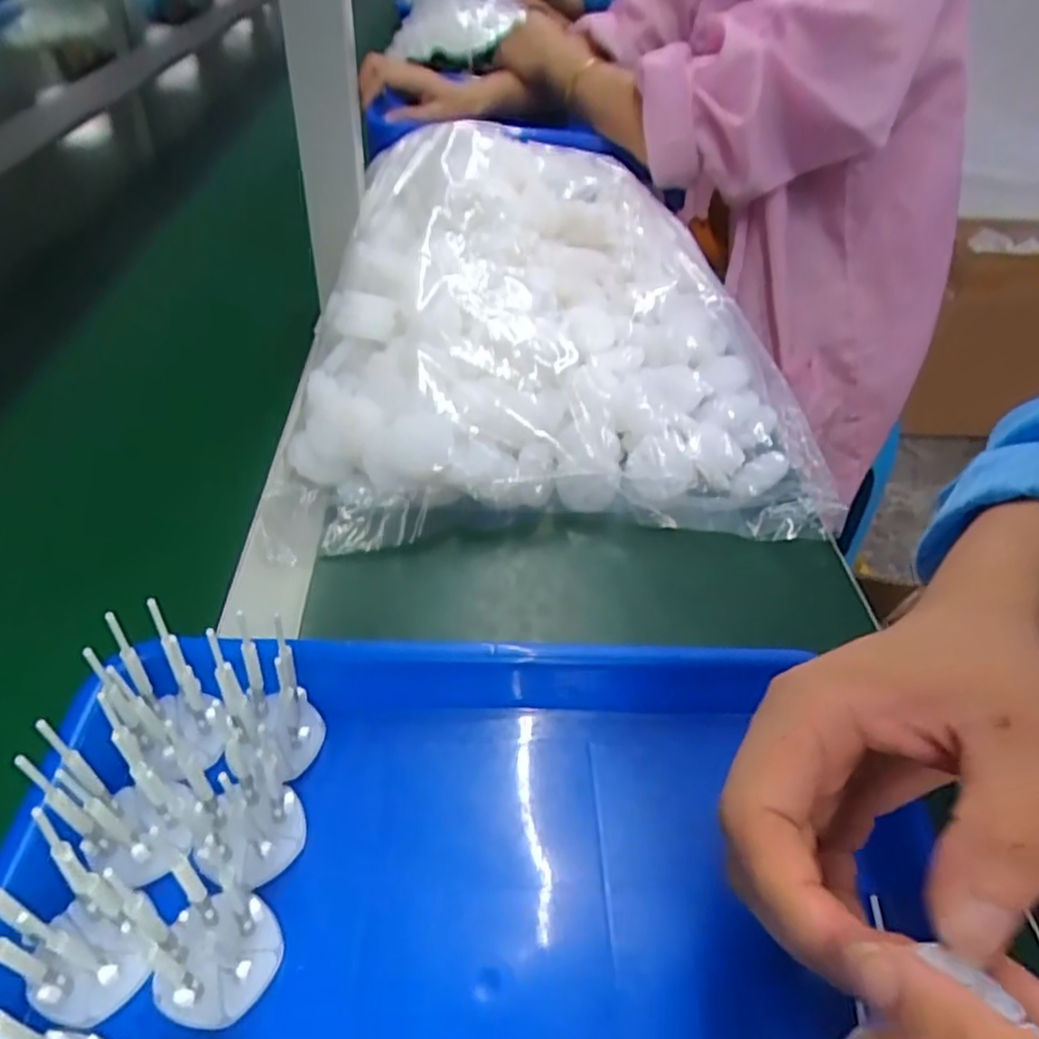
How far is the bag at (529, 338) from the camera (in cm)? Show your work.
Opposite edges: (287, 466), (827, 466)
Real size ≈ 39.3 cm
Size in the image = 827 − 287 = 540 px
Focal length ≈ 710 px
Depth = focal length × real size / size in the image = 710 × 39.3 / 540 = 51.7 cm
